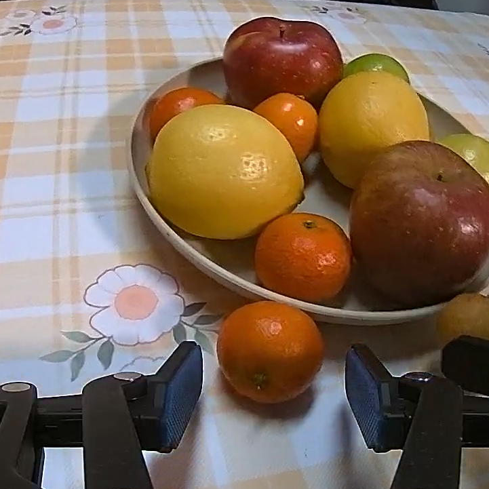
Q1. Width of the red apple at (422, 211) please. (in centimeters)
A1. 5.8

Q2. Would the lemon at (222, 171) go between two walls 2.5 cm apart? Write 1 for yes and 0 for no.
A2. 0

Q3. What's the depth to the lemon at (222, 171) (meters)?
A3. 0.188

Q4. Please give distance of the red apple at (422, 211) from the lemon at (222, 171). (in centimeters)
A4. 7.5

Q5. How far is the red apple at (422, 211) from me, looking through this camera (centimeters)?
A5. 17.5

